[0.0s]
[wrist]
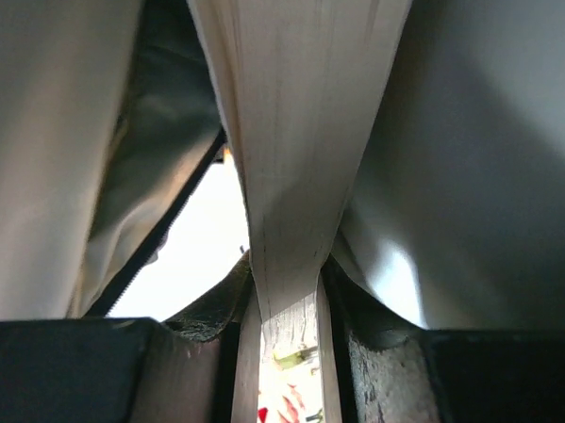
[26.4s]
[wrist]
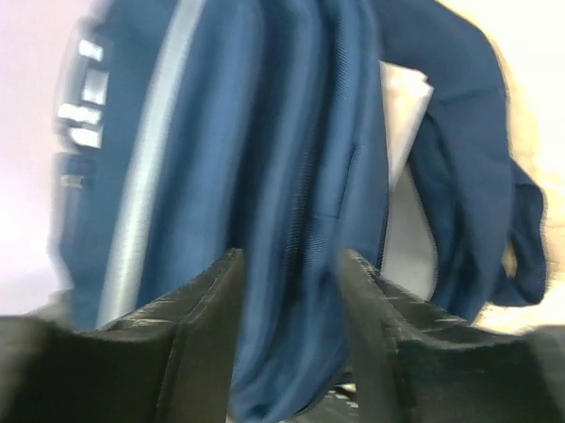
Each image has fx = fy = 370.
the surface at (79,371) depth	3.9 cm
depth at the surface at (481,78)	20.9 cm
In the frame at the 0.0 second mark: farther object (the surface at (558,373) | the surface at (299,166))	the surface at (299,166)
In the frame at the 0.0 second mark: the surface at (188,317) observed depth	8.0 cm
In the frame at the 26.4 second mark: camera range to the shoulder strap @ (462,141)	20.4 cm
